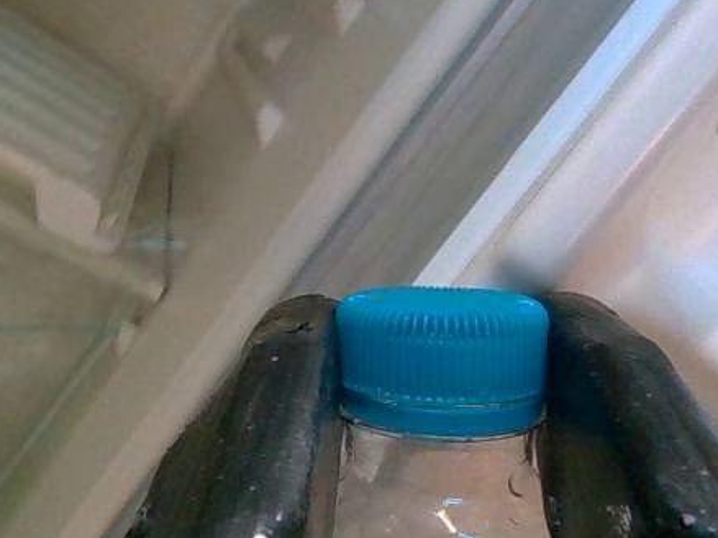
Which of these two is further from the camera: the point at (294, 220), the point at (690, 405)?
1) the point at (294, 220)
2) the point at (690, 405)
1
Is the point at (68, 263) further back in the scene than the point at (381, 230)?
1) No
2) Yes
2
the depth at the point at (194, 74)?
1) 52.5 cm
2) 25.4 cm
3) 108.7 cm
1
what depth is the point at (4, 340) at
1) 59.5 cm
2) 34.0 cm
3) 19.4 cm
4) 104.3 cm
2
What depth would a depth sensor at the camera report for the point at (500, 41)?
1) 19.5 cm
2) 13.3 cm
1
What is the direct line distance between the point at (294, 220) and the point at (4, 340)?
1) 9.3 cm
2) 19.1 cm
3) 39.1 cm
4) 80.0 cm
2
